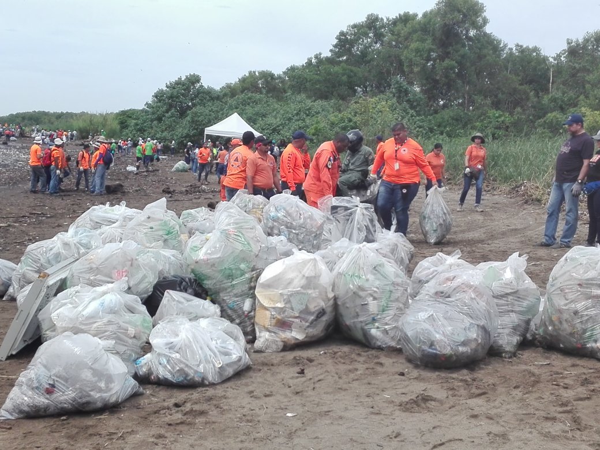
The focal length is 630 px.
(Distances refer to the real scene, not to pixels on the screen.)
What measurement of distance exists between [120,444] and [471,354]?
2.02 m

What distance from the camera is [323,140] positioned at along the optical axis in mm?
27188

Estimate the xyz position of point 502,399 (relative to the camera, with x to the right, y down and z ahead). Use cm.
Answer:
(105, 90, 329)

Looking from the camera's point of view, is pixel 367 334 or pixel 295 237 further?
pixel 295 237

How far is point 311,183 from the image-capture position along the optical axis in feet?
23.1

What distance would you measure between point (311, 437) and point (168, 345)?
1.13 meters

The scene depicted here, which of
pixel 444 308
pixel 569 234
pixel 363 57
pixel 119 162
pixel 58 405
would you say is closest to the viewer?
pixel 58 405

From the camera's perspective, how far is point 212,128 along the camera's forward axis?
2583cm

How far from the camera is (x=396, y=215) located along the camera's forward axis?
7820mm

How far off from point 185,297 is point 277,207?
1545 millimetres

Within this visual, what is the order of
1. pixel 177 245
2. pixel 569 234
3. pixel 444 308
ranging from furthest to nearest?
pixel 569 234 → pixel 177 245 → pixel 444 308

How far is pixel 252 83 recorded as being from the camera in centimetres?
5516

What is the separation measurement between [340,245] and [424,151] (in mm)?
17039

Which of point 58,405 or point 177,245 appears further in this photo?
point 177,245

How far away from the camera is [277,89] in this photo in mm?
53000

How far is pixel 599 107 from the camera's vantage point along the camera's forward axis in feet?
83.9

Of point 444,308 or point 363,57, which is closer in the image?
point 444,308

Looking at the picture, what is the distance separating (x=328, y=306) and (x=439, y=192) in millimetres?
4522

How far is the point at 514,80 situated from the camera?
114 feet

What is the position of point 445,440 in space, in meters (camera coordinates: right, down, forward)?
(0.65, 0.96, 2.83)

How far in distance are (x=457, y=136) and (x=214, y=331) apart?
25.8 metres

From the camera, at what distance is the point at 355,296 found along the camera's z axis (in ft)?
14.0

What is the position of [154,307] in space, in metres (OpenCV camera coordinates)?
(-1.06, 0.60, 4.61)
